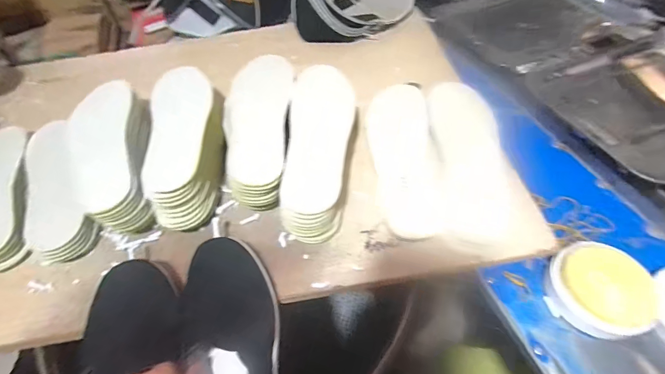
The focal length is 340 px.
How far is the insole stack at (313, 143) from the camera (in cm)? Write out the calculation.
Edge pixels: (329, 65), (304, 242)
True size ~ 25.1 cm
Size in the image = sqrt((329 - 304)**2 + (242 - 65)**2) = 179 px
Depth = focal length * true size / size in the image = 340 * 25.1 / 179 = 47.7 cm
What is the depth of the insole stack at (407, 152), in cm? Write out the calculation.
Edge pixels: (392, 85), (418, 240)
True size ~ 22.3 cm
Size in the image = sqrt((418 - 392)**2 + (240 - 85)**2) = 157 px
Depth = focal length * true size / size in the image = 340 * 22.3 / 157 = 48.3 cm
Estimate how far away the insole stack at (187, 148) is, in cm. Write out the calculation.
Edge pixels: (192, 67), (176, 230)
True size ~ 23.4 cm
Size in the image = sqrt((192 - 176)**2 + (230 - 67)**2) = 164 px
Depth = focal length * true size / size in the image = 340 * 23.4 / 164 = 48.5 cm
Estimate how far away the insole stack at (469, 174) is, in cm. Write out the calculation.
Edge pixels: (459, 82), (484, 245)
True size ~ 23.0 cm
Size in the image = sqrt((484 - 459)**2 + (245 - 82)**2) = 165 px
Depth = focal length * true size / size in the image = 340 * 23.0 / 165 = 47.4 cm
